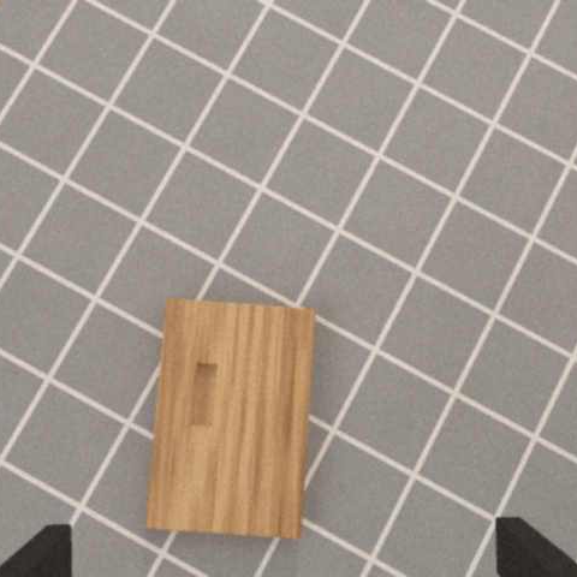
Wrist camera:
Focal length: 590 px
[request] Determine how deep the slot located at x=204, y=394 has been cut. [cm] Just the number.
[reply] 0.3
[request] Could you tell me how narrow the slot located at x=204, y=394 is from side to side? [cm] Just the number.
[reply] 0.8
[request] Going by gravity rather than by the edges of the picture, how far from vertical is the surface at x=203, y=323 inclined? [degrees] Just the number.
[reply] 90
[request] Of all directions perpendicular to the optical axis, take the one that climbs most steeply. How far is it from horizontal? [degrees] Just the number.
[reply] 7
